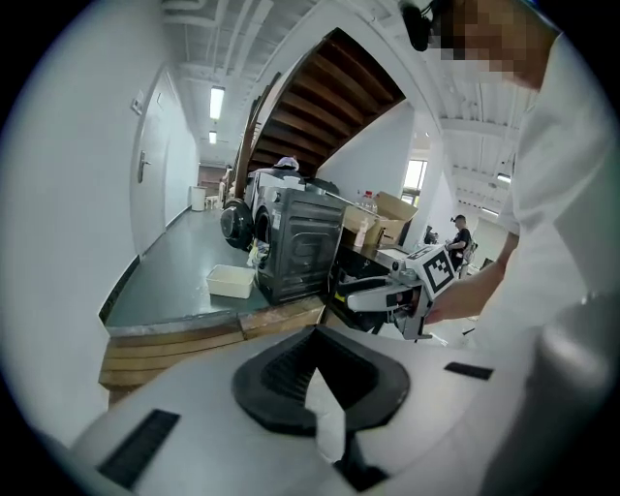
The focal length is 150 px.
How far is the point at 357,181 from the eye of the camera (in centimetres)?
201.7

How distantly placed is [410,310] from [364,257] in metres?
0.690

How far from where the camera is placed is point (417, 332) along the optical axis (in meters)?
0.209

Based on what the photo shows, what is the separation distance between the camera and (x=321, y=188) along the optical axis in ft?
6.360

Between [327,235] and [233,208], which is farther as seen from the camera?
[233,208]

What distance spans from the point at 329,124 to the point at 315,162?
2.821 feet

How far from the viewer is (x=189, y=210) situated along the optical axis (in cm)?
358.7

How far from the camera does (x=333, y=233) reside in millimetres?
1124

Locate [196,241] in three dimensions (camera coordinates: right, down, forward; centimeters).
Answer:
(-171.0, -13.6, 183.4)

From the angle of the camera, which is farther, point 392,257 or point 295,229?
point 392,257

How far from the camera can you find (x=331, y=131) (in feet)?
6.152

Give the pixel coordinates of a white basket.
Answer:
(230, 282)

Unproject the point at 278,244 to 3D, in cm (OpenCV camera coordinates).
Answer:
(-20.5, -3.8, 88.7)

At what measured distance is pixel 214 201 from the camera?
464.1cm

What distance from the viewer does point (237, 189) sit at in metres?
2.186

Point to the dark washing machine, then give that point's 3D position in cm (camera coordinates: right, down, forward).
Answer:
[300,257], at (-7.7, 4.6, 102.9)

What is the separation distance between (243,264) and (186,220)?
2.502 m

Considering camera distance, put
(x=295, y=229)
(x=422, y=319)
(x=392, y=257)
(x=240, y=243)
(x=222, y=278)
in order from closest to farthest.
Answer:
1. (x=422, y=319)
2. (x=295, y=229)
3. (x=392, y=257)
4. (x=222, y=278)
5. (x=240, y=243)

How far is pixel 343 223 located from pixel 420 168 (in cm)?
366.7
